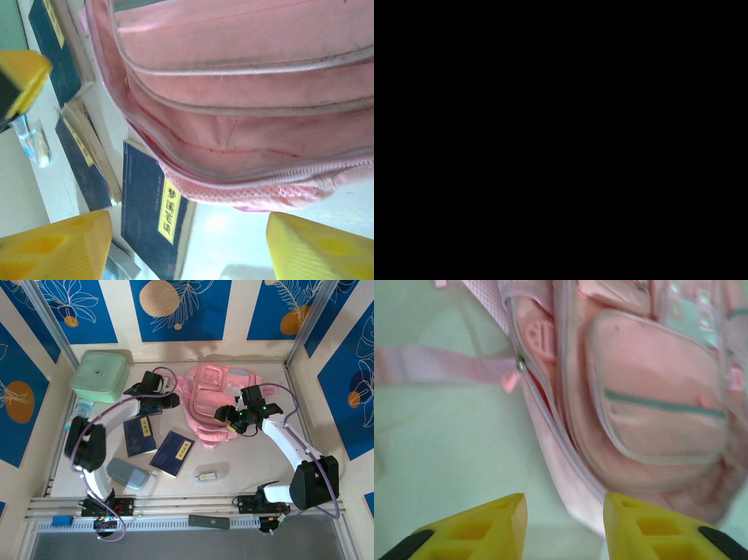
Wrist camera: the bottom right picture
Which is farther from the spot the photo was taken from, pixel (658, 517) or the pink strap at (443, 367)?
The pink strap at (443, 367) is further.
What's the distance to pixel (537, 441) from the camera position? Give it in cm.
22.5 centimeters from the camera.
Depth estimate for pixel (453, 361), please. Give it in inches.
Looks like 7.6 inches.
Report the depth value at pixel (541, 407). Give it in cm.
Looks like 17.3 centimeters.
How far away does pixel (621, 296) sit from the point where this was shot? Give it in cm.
Depth: 22.6 centimeters.
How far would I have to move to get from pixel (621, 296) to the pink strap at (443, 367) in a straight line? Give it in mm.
Straight line: 179 millimeters.
